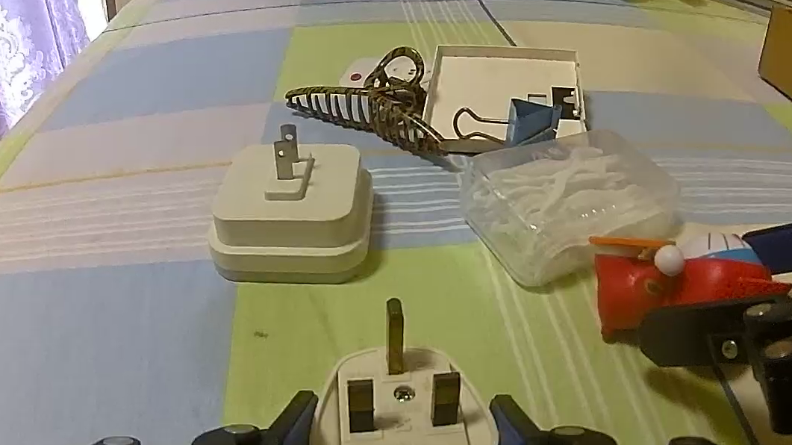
A speaker who always confuses left and right asks for 'the left one' of the white three-pin plug and the blue binder clip in this picture. Which do they actually want, the blue binder clip or the white three-pin plug?
The blue binder clip

The blue binder clip would fall on which page of a book spread, right or left, if the image is printed mirrored?
Left

